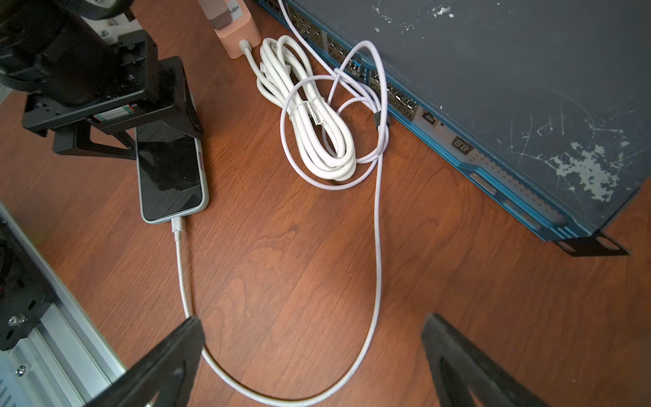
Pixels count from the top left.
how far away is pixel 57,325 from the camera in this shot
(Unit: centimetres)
25.5 centimetres.
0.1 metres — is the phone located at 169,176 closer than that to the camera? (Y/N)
N.
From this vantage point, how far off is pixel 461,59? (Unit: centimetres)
20.1 centimetres.
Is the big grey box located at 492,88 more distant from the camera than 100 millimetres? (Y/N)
Y.
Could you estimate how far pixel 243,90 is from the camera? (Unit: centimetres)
29.4 centimetres.
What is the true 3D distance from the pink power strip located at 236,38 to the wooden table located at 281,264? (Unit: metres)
0.267 metres.
